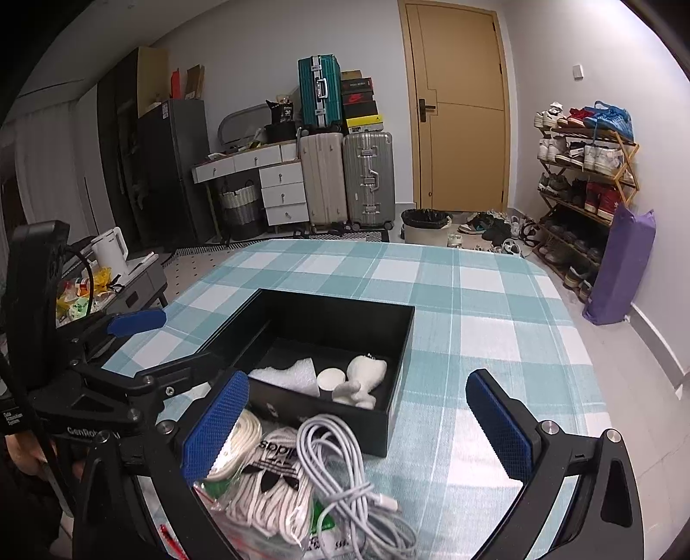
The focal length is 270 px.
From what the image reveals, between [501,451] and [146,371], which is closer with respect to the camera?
[501,451]

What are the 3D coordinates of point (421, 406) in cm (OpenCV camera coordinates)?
(6.1, 10.3, 23.3)

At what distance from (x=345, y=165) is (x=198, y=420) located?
192.9cm

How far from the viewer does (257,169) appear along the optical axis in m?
2.00

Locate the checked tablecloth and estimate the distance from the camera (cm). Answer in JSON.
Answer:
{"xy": [474, 280], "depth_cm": 41.6}

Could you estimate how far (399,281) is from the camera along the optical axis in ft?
1.41

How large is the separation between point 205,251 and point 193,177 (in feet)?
2.21

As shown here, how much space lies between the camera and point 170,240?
2079mm

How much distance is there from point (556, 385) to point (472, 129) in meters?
2.40

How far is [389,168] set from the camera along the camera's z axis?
1704 mm

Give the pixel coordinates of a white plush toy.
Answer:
[362, 379]

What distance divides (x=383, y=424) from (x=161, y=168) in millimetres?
2637

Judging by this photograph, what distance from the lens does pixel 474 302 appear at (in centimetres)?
36.5

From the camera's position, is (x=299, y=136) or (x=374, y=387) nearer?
(x=374, y=387)

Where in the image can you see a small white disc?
(330,379)

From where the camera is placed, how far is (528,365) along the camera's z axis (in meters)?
0.25

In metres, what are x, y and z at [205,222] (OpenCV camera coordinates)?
(-1.409, -0.692, 2.075)

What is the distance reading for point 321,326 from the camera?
11.41 inches

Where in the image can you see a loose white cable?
[345, 465]

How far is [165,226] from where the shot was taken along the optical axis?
1999 mm

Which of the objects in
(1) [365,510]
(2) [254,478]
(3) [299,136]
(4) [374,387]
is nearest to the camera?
(1) [365,510]
